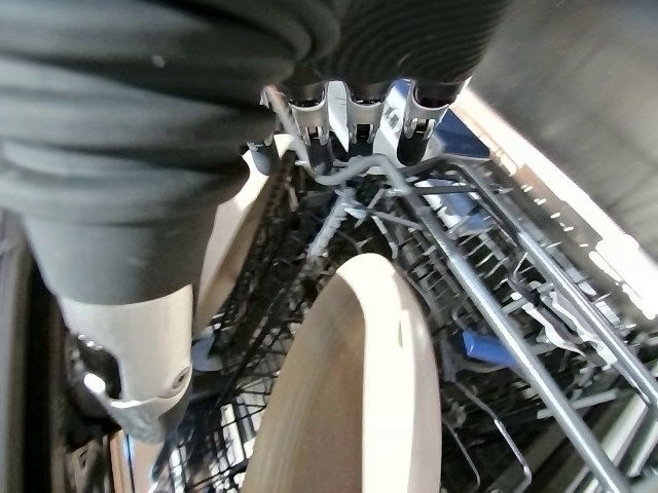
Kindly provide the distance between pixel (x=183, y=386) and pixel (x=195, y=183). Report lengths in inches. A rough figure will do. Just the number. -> 4
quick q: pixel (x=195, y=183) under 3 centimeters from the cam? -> No.
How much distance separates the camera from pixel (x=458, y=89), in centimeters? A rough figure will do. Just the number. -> 10
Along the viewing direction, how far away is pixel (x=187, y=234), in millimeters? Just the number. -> 69
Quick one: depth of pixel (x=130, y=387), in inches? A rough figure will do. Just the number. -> 4
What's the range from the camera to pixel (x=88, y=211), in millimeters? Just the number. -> 57
